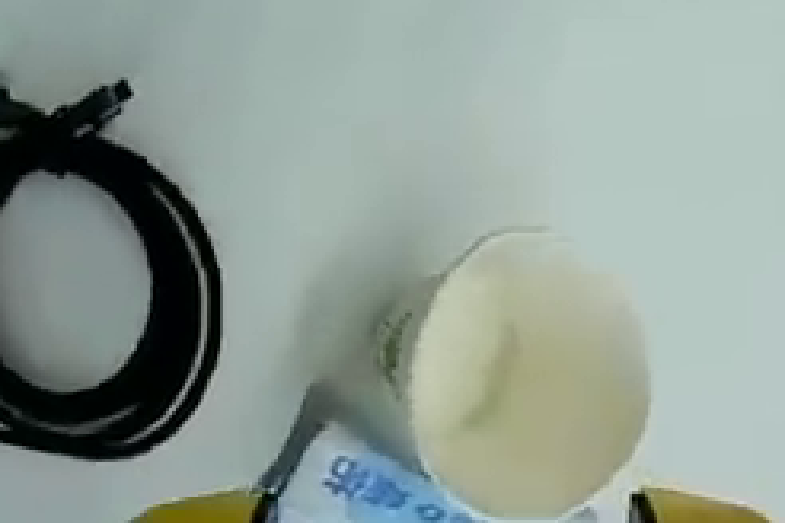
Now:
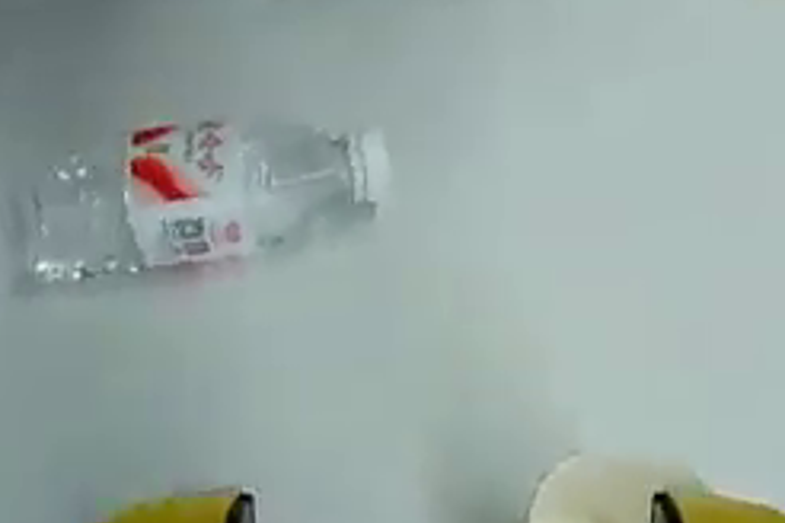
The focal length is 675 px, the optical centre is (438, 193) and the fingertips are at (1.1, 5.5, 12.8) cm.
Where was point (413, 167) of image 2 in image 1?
out of view
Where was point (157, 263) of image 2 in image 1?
out of view
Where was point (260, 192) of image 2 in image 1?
out of view
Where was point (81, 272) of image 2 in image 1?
out of view
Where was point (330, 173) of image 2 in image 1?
out of view
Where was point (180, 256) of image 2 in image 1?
out of view
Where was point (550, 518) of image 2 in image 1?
[462, 301]
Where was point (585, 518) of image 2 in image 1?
[498, 321]
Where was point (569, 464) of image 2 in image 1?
[515, 239]
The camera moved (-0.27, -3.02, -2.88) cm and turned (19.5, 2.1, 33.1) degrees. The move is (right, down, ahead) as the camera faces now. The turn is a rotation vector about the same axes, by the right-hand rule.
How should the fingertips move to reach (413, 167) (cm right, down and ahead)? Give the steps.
Match in image 1: out of view, so can't triangulate
Estimated depth: about 34.3 cm
Right of the camera = (x - centre x) * depth / focal length = (413 - 438) * 34.3 / 675 = -1.3 cm
Down from the camera = (y - centre y) * depth / focal length = (167 - 193) * 34.3 / 675 = -1.3 cm
From the fingertips = (right, down, depth) - fingertips = (-1.3, -1.3, 34.3) - (1.1, 5.5, 12.8) = (-2.4, -6.8, 21.5) cm
Between the fingers? no
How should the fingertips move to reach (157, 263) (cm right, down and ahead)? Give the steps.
Match in image 1: out of view, so can't triangulate
Estimated depth: about 27.5 cm
Right of the camera: about -12.2 cm
Down from the camera: about 3.0 cm
From the fingertips = (right, down, depth) - fingertips = (-12.2, 3.0, 27.5) - (1.1, 5.5, 12.8) = (-13.3, -2.5, 14.7) cm
Between the fingers? no
